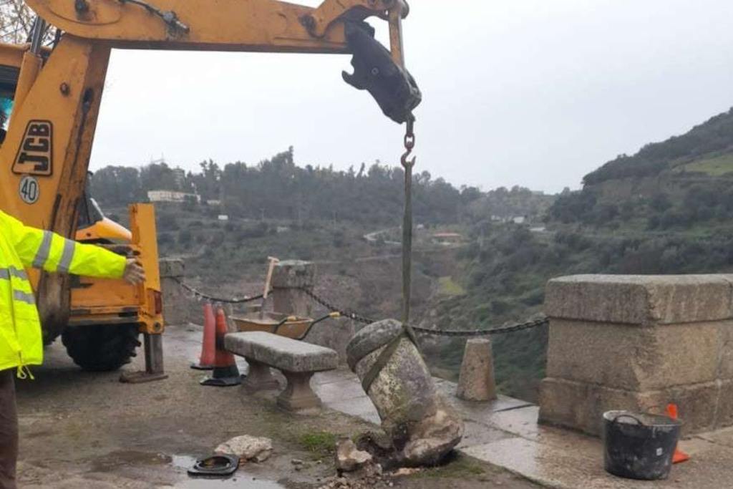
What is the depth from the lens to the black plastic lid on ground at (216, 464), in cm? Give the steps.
Edges: (188, 468), (238, 468)
Physical size parallel to the image plane ≈ 33.9 cm
Size in the image = 238 - 188 = 50 px
Focal length ≈ 730 px
Distance from the camera = focal length * physical size / size in the image = 730 * 33.9 / 50 = 494.9 cm
